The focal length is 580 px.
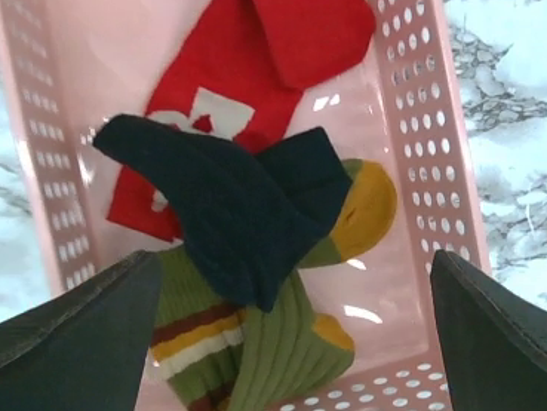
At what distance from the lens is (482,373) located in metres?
0.10

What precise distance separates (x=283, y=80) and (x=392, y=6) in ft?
0.25

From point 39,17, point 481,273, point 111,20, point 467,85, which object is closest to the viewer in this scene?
point 481,273

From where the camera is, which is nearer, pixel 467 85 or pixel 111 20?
pixel 111 20

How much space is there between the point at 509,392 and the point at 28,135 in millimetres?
234

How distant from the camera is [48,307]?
0.11 m

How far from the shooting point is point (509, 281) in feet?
1.28

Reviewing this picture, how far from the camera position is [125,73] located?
343mm

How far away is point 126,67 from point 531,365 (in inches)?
12.13

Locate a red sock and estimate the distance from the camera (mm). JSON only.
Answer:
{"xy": [273, 43], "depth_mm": 320}

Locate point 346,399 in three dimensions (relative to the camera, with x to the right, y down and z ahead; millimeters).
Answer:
(43, 113, 340)

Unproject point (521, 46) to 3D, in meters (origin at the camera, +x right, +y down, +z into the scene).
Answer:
(0.172, -0.110, 0.387)

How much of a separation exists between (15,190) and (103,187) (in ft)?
0.16

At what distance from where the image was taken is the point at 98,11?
1.114 ft

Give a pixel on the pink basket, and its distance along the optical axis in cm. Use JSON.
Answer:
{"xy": [6, 20], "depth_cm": 26.4}

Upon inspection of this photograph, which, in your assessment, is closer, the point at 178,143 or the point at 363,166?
the point at 178,143

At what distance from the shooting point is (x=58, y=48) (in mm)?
337

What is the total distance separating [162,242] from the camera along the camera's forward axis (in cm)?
35.1

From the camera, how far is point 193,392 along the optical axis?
31.9 centimetres
